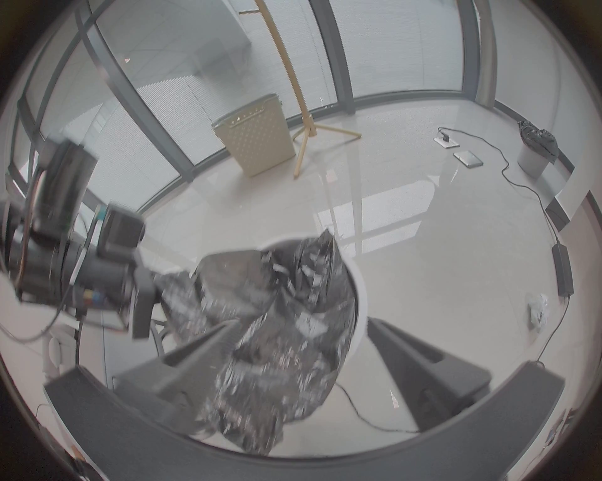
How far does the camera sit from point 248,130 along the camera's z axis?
0.686 metres

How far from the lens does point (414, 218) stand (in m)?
0.475

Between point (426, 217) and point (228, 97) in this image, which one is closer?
point (426, 217)

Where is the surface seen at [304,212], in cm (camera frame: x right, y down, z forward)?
(1.3, -10.8, 63.5)

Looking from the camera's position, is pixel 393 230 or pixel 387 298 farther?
pixel 393 230

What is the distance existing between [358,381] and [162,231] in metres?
1.440

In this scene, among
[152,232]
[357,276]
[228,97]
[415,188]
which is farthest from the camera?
[152,232]

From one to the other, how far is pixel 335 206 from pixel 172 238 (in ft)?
3.352

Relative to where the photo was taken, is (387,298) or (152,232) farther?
(152,232)

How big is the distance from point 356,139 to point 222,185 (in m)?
0.888

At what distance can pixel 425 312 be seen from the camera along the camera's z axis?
33.4cm

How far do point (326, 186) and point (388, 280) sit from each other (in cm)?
44.9

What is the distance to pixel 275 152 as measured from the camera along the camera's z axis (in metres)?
0.831

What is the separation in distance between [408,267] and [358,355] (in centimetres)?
27.3

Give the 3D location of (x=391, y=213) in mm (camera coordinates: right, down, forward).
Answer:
(311, -90, 513)

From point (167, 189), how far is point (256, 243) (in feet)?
4.851

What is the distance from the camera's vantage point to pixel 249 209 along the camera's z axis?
75.8 cm

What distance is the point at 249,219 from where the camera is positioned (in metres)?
0.722

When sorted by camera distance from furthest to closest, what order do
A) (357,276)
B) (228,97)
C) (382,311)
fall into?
(228,97) → (382,311) → (357,276)

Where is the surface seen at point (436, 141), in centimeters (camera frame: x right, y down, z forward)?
(72.1, -52.3, 62.4)

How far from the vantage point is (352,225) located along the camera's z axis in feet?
1.766

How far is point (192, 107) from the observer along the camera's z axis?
884 millimetres

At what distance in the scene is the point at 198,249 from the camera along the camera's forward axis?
739mm
